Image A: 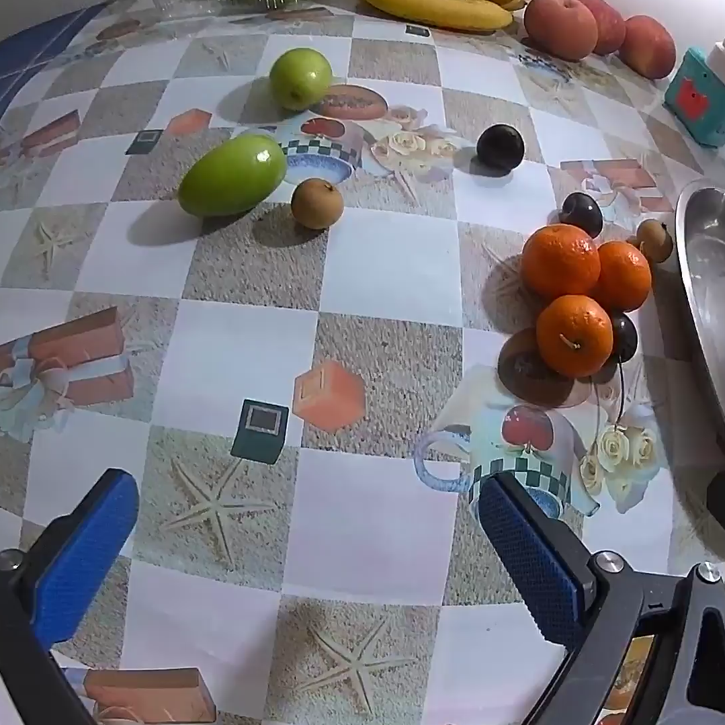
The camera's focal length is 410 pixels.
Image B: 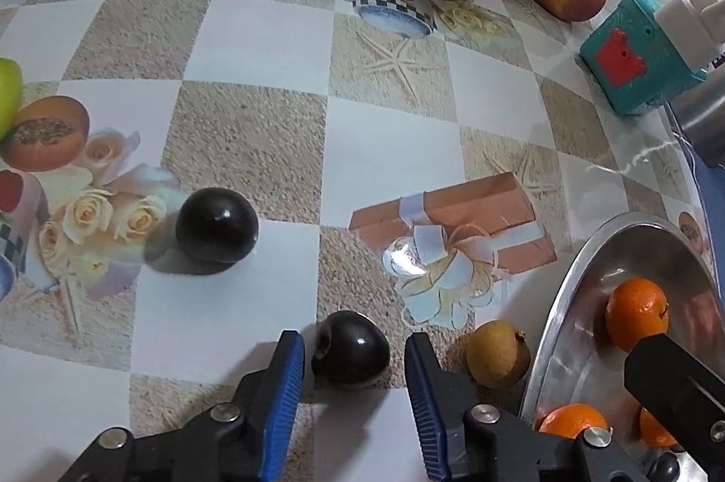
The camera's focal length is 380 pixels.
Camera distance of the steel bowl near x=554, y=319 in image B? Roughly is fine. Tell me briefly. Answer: Approximately 12 centimeters.
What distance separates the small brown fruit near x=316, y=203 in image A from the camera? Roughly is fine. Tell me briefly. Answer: 18 centimeters or so.
